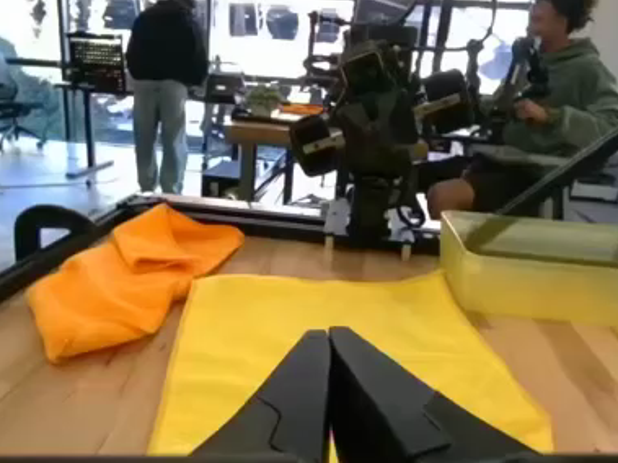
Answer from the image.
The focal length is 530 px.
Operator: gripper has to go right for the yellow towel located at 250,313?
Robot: No.
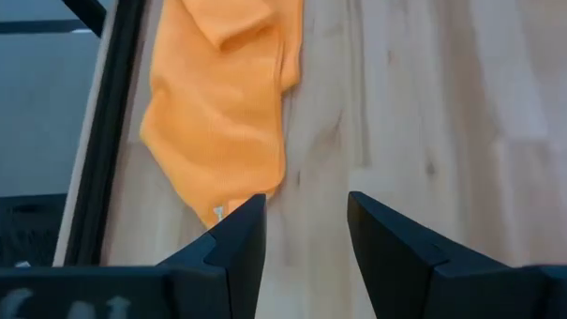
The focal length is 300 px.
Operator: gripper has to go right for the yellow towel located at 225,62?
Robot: No.
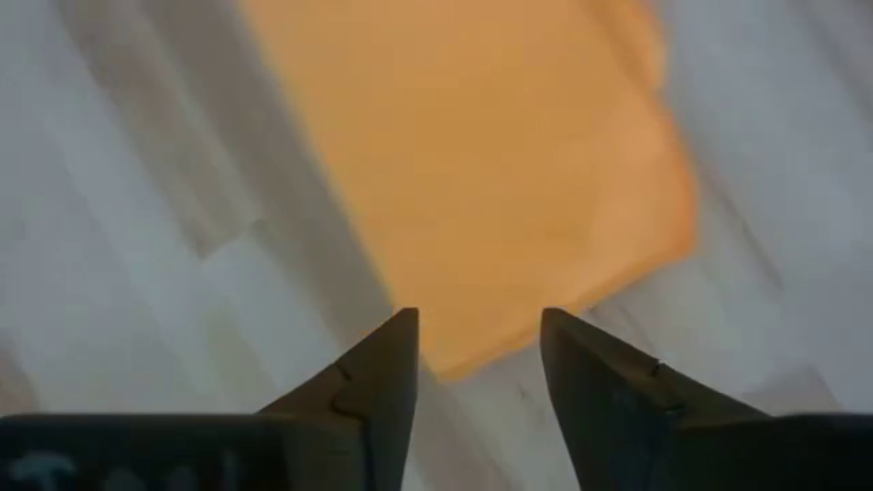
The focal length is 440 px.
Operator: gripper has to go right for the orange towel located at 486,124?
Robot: Yes.
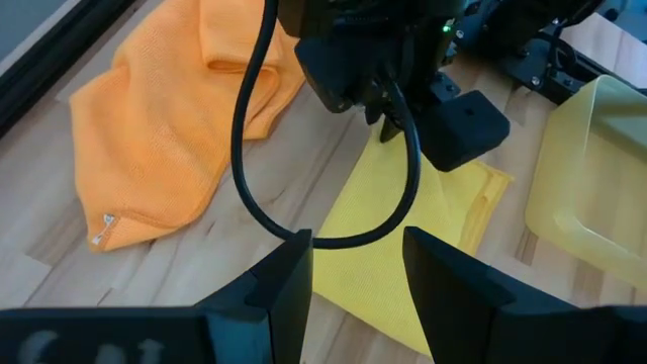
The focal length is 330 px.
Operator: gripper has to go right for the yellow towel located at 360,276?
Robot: Yes.
